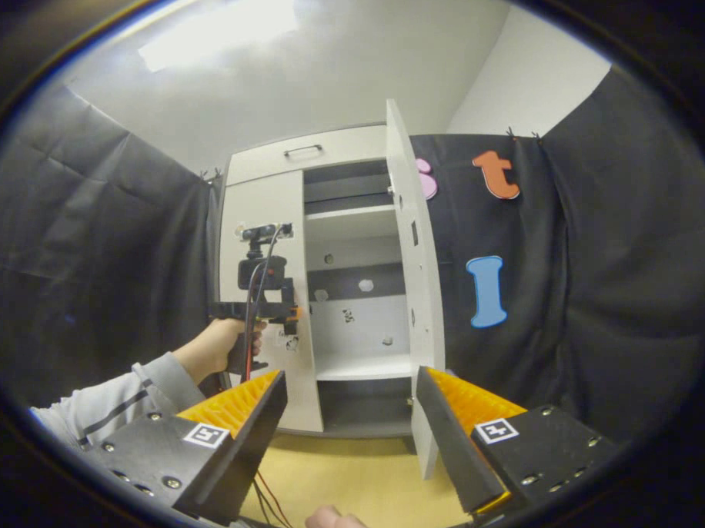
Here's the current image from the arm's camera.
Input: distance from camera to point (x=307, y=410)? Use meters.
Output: 0.516 metres
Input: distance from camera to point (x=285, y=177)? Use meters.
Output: 0.634 metres
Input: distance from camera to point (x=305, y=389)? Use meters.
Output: 0.525 metres
